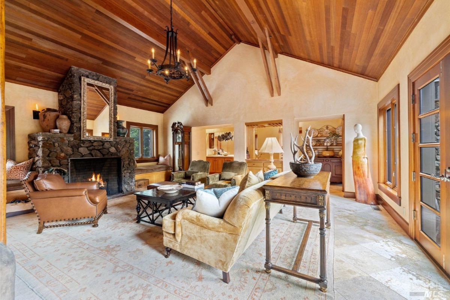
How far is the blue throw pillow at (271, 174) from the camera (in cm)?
280.9
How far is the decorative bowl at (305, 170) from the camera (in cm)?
202.9
